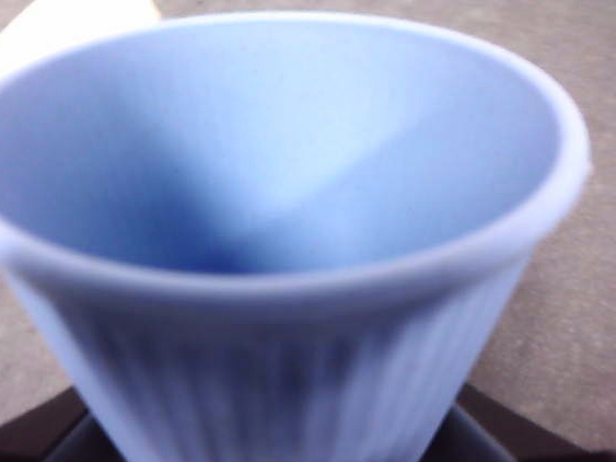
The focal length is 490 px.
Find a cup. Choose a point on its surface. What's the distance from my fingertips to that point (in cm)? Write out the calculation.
Where the fingertips would meet: pixel (274, 356), depth ≈ 13.4 cm
Cup: pixel (264, 224), depth ≈ 12.2 cm
Forward = object depth - fingertip depth = 12.2 - 13.4 = -1.2 cm
Right of the fingertips ≈ -0.2 cm
Down from the fingertips ≈ -3.5 cm
Distance = sqrt(forward^2 + right^2 + down^2) = sqrt((-1.2)^2 + (-0.2)^2 + (-3.5)^2) = 3.7 cm
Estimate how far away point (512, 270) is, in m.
0.055
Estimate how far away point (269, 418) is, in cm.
5.8
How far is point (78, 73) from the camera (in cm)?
8.7
